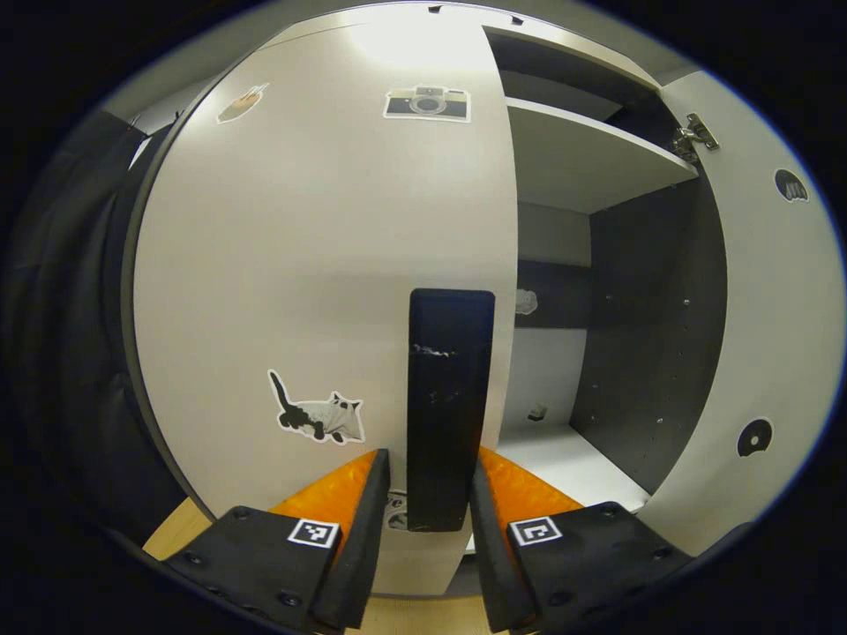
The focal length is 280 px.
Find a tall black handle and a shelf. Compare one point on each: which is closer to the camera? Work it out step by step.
Tall black handle: at (449, 388), depth ≈ 9.8 cm
Shelf: at (581, 159), depth ≈ 21.3 cm
Comparison: 9.8 < 21.3
Closer: tall black handle
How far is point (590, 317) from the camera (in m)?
0.422
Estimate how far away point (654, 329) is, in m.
0.264
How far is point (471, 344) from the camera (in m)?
0.097
